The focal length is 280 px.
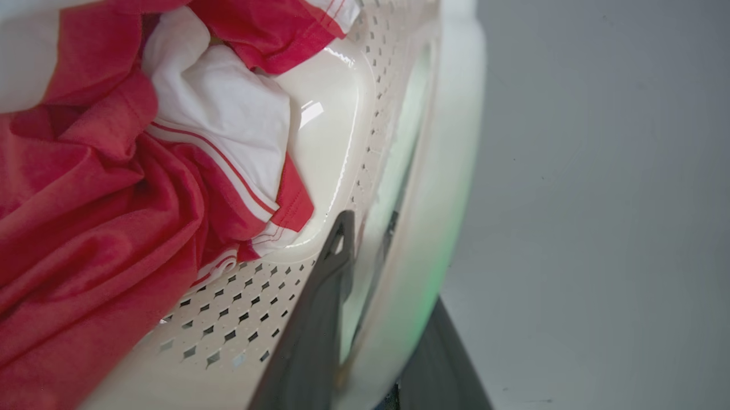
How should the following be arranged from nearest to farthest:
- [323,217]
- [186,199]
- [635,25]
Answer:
1. [186,199]
2. [323,217]
3. [635,25]

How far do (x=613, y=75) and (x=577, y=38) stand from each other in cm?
6.7

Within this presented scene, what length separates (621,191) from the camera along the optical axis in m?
0.352

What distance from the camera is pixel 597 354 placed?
1.138 feet

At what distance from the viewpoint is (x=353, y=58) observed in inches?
9.26

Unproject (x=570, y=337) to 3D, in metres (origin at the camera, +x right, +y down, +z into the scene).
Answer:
(0.266, 0.173, 0.349)

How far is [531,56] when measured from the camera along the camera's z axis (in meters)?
0.352

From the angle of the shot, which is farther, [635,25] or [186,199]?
[635,25]

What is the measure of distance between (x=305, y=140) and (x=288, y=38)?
81mm

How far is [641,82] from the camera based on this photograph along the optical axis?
0.343 meters

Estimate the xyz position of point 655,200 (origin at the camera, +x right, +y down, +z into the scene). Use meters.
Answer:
(0.383, -0.004, 0.349)

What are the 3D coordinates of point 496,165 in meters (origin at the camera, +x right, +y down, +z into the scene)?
(0.169, -0.048, 0.352)

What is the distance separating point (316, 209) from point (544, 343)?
340mm

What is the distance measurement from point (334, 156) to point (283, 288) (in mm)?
118

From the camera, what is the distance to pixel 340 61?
9.39 inches

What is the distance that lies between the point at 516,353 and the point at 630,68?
1.303ft

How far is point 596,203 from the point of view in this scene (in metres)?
0.352

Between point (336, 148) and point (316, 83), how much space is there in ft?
0.191

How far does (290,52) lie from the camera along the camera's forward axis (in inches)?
9.00

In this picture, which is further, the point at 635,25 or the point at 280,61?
the point at 635,25

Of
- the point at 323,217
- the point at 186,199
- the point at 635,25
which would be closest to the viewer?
the point at 186,199

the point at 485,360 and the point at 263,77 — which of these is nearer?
the point at 263,77

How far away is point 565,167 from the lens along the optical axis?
0.351 metres
